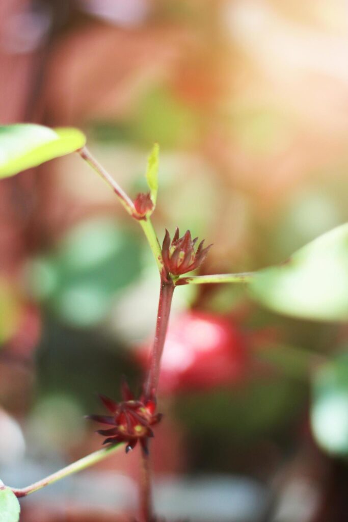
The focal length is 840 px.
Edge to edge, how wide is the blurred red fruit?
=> About 4.5cm
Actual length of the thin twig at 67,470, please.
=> About 2.9cm
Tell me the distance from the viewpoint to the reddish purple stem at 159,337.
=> About 20.7cm
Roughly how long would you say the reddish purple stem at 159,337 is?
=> About 2.9cm
